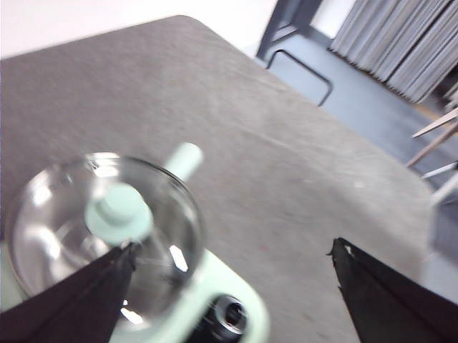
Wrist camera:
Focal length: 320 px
[request] How far do the fingertips need to slide left or right to match up with the green knob at (118, 212)? (Unit: inches) Use signs: + is left.
[reply] 3.5
[request] How far do the fingertips need to slide left or right to match up with the lid at (57, 214)? (Unit: inches) Count left as positive.
[reply] 6.0
[request] Does the TCP fall short of the green knob at (118, 212) after 3.4 inches along its heading?
[reply] Yep.
